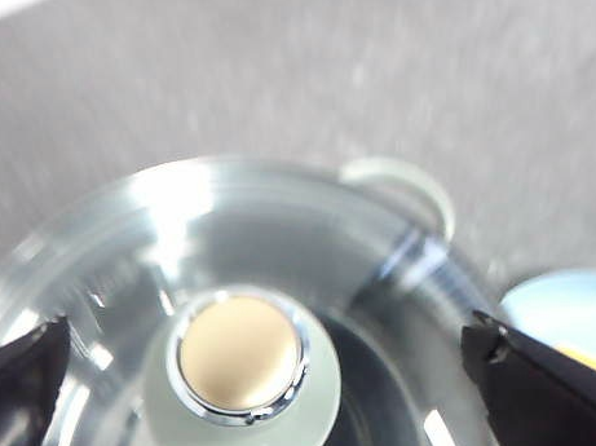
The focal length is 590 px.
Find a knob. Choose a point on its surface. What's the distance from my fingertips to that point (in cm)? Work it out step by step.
Where the fingertips would meet: at (269, 332), depth ~ 13.3 cm
Knob: at (241, 388), depth ~ 18.4 cm
Ahead = object depth - fingertip depth = 18.4 - 13.3 = 5.1 cm
Right of the fingertips ~ -0.9 cm
Down from the fingertips ~ 2.8 cm
Straight-line distance = sqrt(ahead**2 + right**2 + down**2) = sqrt(5.1**2 + (-0.9)**2 + 2.8**2) = 5.9 cm
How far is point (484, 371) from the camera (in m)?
0.12
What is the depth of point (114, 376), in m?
0.30
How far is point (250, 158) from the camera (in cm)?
48.6
